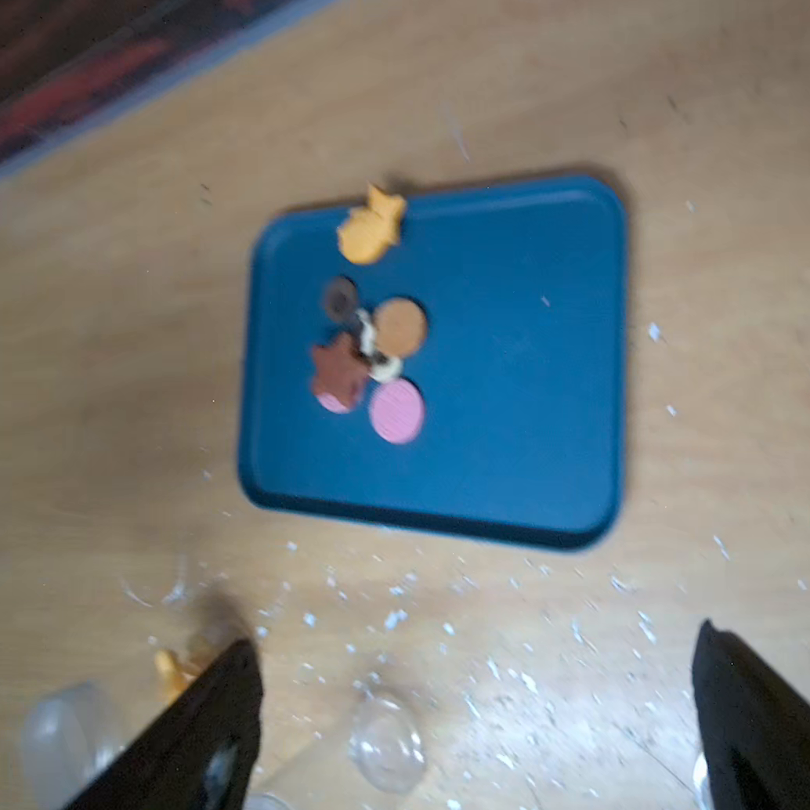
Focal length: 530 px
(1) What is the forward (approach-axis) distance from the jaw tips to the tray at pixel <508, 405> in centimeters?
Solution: 24.0
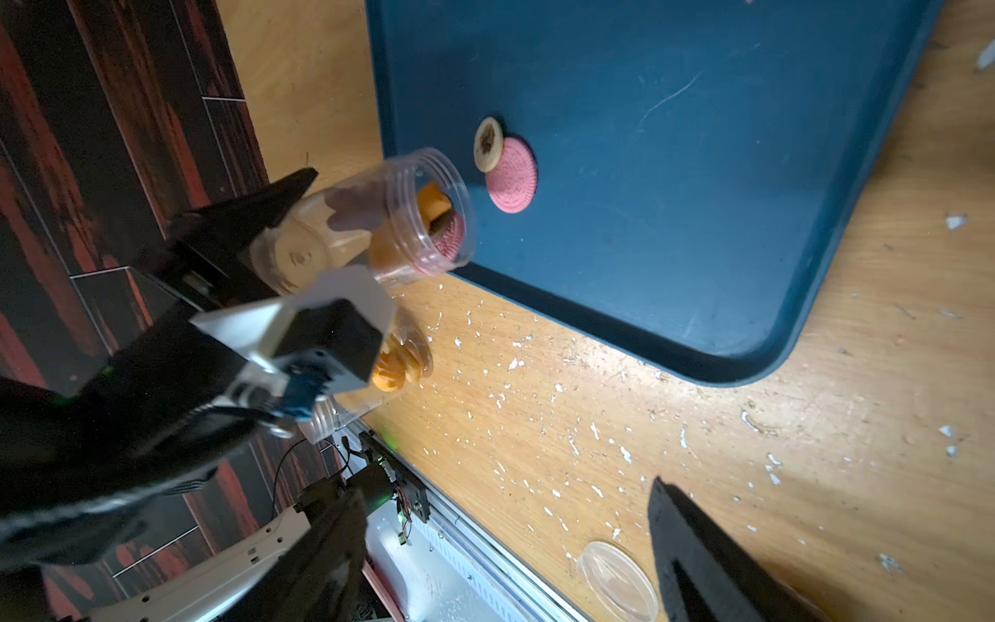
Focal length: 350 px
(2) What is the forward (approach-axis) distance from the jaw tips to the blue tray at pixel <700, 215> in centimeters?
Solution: 9.9
